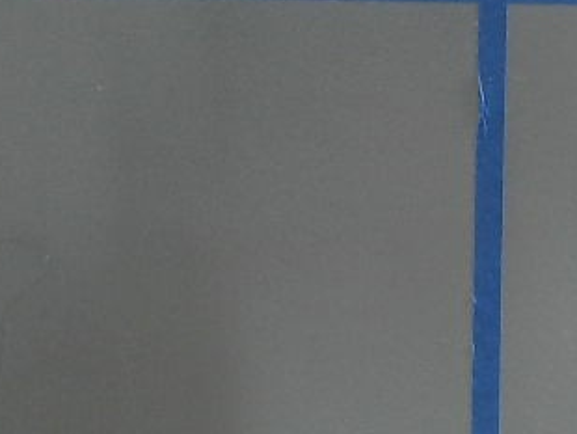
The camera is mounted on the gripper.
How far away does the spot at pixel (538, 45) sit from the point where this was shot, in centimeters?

Measured from the camera, the spot at pixel (538, 45) is 30.3 cm away.

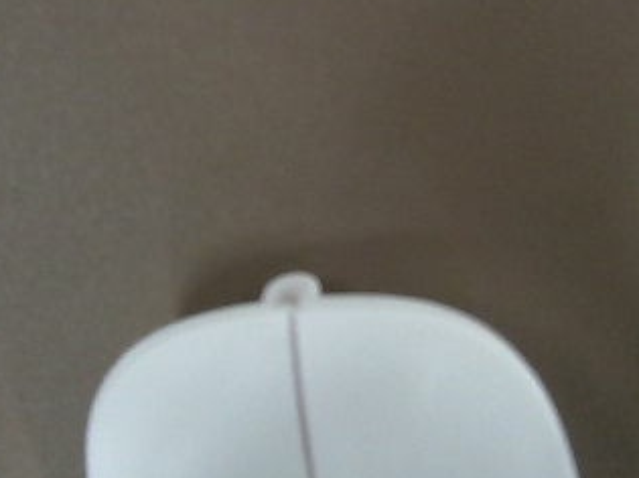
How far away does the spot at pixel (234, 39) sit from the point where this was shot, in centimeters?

Measured from the camera, the spot at pixel (234, 39) is 9.9 cm away.

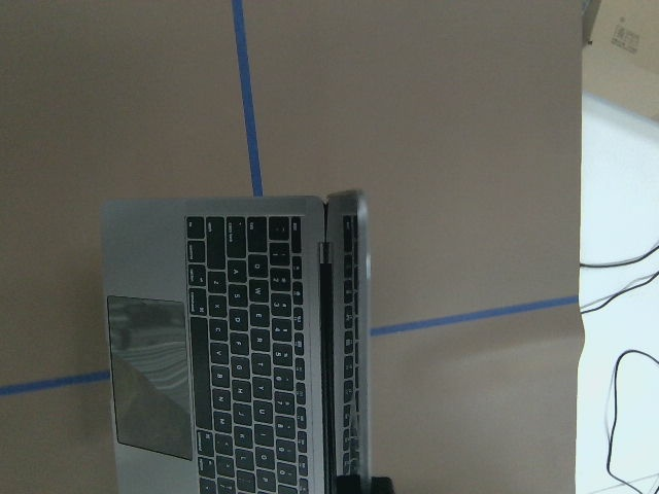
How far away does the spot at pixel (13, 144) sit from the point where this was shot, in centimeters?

Measured from the camera, the spot at pixel (13, 144) is 42.8 cm away.

